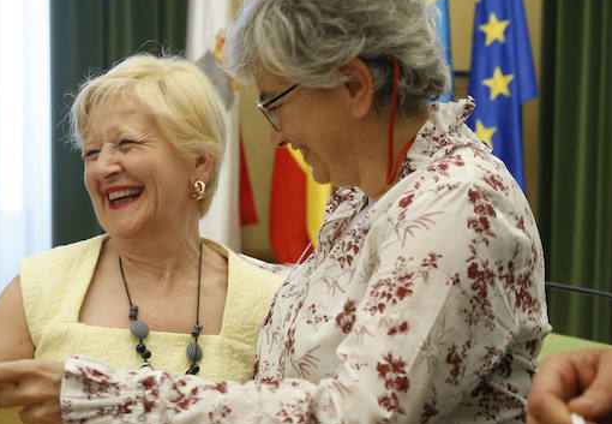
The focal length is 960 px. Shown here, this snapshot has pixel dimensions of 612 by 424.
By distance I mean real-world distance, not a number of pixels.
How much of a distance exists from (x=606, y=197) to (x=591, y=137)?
27 cm

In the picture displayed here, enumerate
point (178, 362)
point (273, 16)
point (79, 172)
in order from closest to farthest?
1. point (273, 16)
2. point (178, 362)
3. point (79, 172)

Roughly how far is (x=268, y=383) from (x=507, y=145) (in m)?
3.16

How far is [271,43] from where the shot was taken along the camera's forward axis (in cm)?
126

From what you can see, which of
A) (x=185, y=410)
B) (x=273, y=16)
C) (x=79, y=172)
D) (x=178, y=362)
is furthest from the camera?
(x=79, y=172)

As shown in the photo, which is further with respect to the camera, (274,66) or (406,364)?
(274,66)

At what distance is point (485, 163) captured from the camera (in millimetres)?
1177

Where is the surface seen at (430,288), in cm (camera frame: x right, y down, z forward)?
(13, 8, 104)

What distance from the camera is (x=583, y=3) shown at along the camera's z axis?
13.5ft

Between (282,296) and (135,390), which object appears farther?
(282,296)

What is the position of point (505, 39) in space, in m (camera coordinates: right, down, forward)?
(0.85, -0.74, 4.17)

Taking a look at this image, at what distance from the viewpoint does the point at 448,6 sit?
14.2 ft

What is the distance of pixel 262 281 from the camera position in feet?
5.96

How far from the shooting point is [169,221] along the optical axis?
1845 mm

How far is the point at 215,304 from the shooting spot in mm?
1792

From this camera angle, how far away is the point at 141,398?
1031 millimetres

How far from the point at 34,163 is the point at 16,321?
2.41 metres

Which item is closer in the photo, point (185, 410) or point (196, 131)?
point (185, 410)

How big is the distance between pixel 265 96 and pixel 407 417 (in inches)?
21.0

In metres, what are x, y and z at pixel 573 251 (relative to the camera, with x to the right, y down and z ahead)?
(1.14, 0.17, 4.15)

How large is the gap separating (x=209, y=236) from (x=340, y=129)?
2.69m

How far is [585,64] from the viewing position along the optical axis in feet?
13.4

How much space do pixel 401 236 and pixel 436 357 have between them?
147 millimetres
